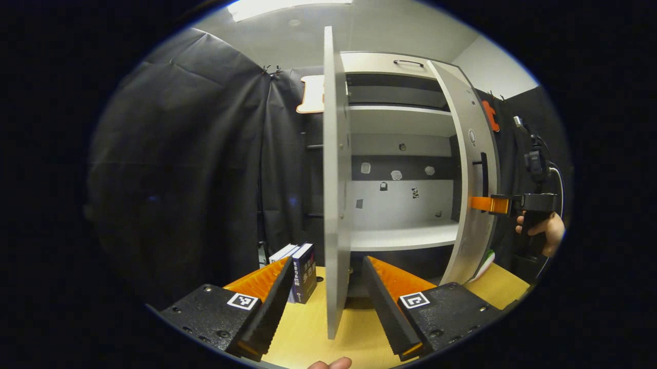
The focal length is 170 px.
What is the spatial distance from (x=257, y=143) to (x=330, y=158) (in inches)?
24.73

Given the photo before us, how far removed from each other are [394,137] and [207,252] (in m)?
0.955

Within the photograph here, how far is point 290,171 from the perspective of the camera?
72.9cm

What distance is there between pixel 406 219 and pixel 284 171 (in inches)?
23.74

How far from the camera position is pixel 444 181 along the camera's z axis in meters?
0.616

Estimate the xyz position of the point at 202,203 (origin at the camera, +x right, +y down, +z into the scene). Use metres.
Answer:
(-0.445, 0.066, 0.454)

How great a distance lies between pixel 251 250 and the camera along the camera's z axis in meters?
0.625

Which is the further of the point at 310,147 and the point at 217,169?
the point at 310,147

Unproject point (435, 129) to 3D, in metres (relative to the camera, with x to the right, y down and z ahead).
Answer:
(0.442, -0.270, 0.534)

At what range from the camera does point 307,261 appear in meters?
0.547

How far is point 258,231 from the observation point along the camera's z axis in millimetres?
685

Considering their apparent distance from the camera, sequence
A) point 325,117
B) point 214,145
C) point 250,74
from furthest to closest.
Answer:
point 250,74 > point 214,145 > point 325,117

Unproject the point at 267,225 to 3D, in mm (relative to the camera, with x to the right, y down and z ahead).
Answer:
(-279, 201, 692)

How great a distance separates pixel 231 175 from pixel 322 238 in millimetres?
507

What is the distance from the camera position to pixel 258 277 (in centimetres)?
9.9

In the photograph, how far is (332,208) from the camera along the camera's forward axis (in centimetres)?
16.7

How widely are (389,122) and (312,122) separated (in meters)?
0.367

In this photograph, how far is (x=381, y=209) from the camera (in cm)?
67.7

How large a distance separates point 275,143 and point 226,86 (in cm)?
39.8

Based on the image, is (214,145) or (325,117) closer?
(325,117)

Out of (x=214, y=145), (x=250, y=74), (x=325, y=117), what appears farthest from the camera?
(x=250, y=74)

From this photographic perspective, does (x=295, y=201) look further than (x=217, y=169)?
Yes

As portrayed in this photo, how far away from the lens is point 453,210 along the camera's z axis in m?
0.585
